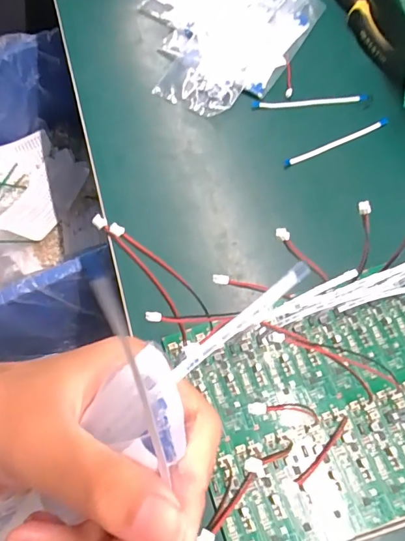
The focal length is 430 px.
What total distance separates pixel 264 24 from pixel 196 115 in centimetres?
13.5

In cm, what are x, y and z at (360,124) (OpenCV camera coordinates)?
(15.6, -14.4, 42.2)

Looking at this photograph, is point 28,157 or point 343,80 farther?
point 28,157

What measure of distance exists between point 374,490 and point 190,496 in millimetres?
224

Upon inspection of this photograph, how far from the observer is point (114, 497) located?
0.380 ft

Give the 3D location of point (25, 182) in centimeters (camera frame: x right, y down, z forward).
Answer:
(-30.7, -15.1, 73.8)

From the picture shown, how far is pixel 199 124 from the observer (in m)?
0.415

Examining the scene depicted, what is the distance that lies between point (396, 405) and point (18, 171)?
0.694m

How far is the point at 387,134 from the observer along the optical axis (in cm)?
41.7

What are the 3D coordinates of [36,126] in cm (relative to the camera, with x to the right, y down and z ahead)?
(-29.8, -25.8, 76.5)

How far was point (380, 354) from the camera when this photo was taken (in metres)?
0.328

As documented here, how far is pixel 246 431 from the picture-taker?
0.304 meters

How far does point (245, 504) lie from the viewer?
28.5 cm

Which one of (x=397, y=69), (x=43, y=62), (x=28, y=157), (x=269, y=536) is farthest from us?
(x=28, y=157)

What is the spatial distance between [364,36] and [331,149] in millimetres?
148

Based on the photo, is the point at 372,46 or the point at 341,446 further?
the point at 372,46

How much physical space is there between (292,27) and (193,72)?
0.419ft

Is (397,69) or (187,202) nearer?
(187,202)

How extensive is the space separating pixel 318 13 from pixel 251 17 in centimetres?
8.1

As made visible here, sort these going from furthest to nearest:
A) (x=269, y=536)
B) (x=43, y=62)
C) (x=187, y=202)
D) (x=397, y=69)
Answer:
(x=43, y=62) > (x=397, y=69) > (x=187, y=202) > (x=269, y=536)

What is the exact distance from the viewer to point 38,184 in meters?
0.743

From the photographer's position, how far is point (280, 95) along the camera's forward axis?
0.431 metres

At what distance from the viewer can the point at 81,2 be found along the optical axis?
492 millimetres
